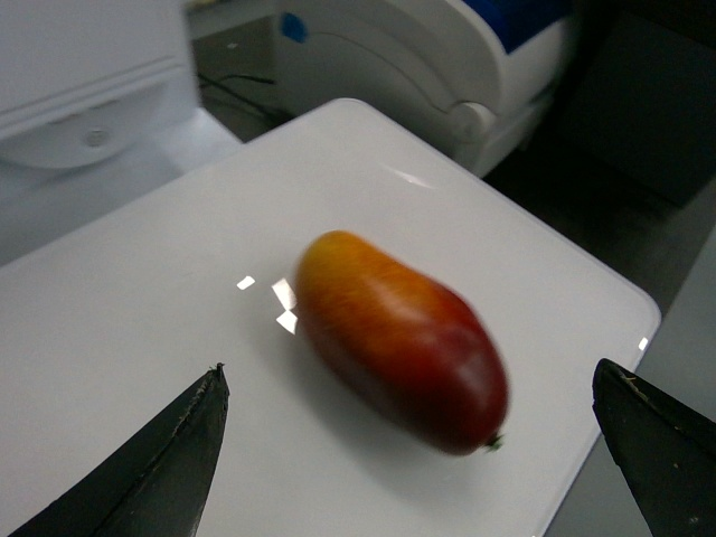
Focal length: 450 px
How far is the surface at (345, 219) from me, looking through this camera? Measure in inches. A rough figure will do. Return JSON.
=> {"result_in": 11}
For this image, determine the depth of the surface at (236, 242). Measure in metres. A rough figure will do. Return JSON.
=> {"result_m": 0.26}
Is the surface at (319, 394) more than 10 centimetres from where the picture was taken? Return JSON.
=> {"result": true}
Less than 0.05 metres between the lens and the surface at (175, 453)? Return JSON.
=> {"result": false}
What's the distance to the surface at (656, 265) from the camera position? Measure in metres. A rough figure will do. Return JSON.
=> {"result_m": 0.40}
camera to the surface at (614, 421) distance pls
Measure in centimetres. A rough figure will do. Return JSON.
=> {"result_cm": 9}
